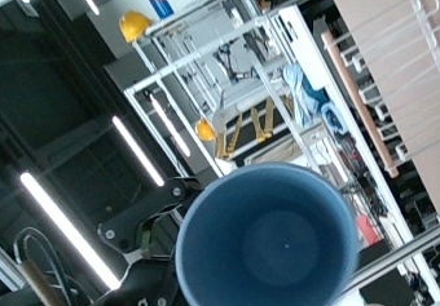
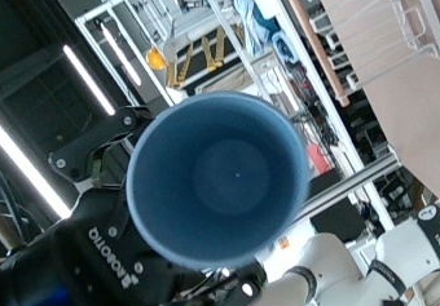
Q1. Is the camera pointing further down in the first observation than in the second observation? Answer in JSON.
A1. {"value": "no"}

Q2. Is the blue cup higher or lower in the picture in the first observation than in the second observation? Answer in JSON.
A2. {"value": "lower"}

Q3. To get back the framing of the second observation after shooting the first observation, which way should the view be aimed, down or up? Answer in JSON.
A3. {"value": "down"}

